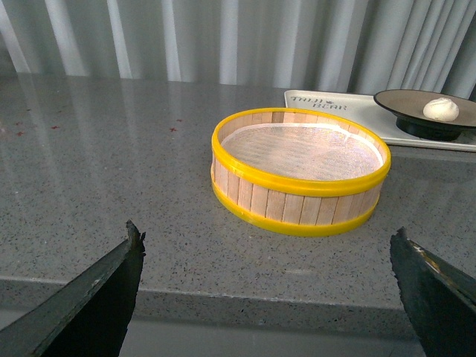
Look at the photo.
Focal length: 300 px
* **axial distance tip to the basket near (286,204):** 16.8 cm
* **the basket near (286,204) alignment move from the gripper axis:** 4.0 cm right, 9.7 cm down
